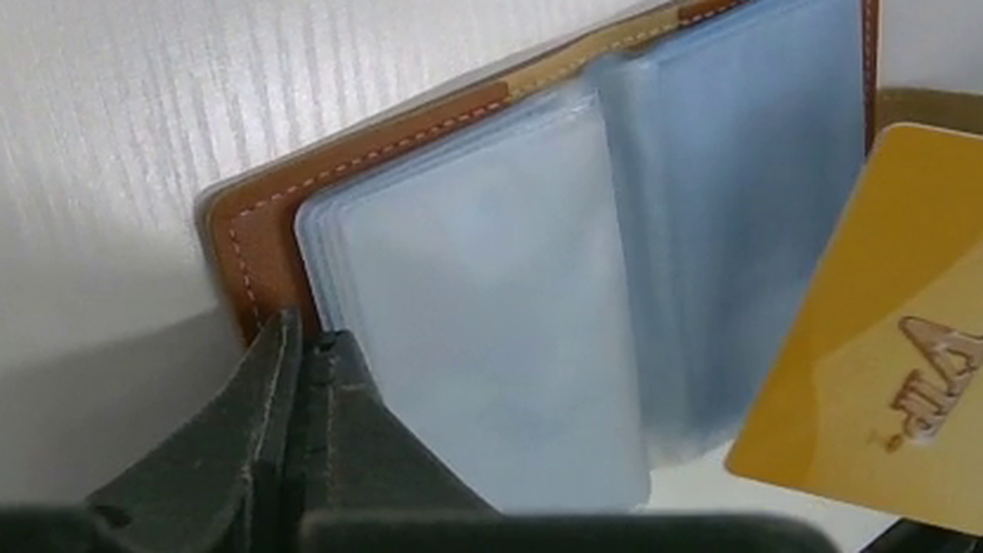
camera to the tan-gold credit card distance pls
6.6 inches.
Which way, and how far, should the hand shift sideways to be centered on the tan-gold credit card?
4.3 inches right.
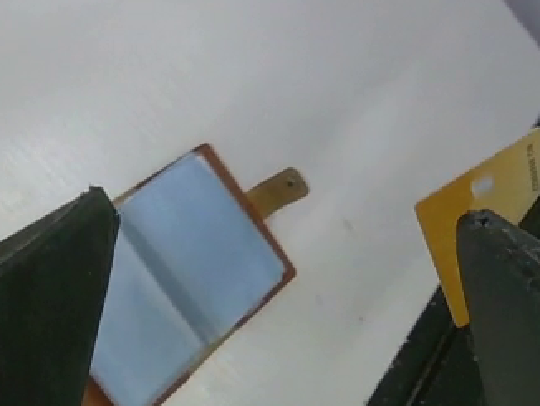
camera to the tan-gold credit card near (506,184) distance pls
9.2 inches.
Which way, and how far, should the hand shift sideways to be centered on the tan-gold credit card near (506,184)?
3.0 inches right.
